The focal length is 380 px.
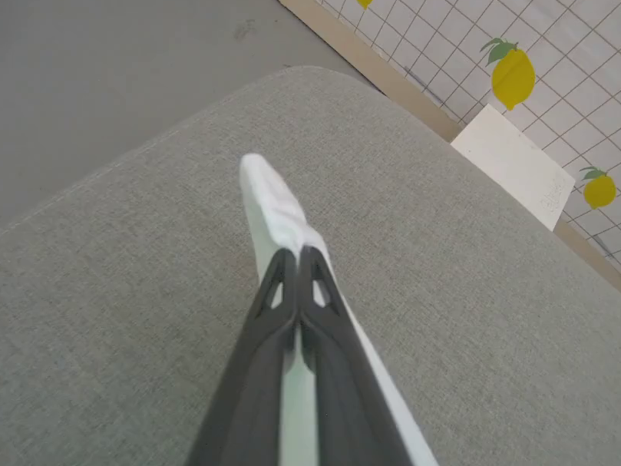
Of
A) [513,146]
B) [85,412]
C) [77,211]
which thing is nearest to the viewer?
[85,412]

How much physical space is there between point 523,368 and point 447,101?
69.9 cm

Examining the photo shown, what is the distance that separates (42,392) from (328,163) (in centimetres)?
20.6

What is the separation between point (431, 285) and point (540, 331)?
82 mm

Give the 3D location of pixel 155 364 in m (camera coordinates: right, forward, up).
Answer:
(-0.071, 0.168, -0.060)

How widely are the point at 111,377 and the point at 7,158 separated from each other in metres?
0.620

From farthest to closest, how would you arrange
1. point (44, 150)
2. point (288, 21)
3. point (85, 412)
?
point (288, 21) → point (44, 150) → point (85, 412)

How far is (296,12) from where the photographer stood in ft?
2.977

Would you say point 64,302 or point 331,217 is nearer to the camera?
point 64,302

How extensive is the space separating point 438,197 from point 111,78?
69.7 cm

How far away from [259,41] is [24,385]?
875mm

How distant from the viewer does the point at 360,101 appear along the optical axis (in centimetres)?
31.7

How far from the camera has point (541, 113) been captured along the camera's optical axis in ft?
2.332

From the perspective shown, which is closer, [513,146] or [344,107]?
[344,107]

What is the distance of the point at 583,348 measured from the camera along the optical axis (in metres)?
0.259

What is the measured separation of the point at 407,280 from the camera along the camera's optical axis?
0.772 feet

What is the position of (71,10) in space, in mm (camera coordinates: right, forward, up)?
(-505, 748, 473)

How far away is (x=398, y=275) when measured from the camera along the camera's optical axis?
23.6 cm

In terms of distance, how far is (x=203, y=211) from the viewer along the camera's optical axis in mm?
212

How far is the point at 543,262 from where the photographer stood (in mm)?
289

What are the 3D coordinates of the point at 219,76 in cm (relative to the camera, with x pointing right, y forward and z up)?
(-19.4, 78.4, 33.2)

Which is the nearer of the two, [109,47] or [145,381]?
[145,381]

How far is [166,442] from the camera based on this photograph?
6.12 inches
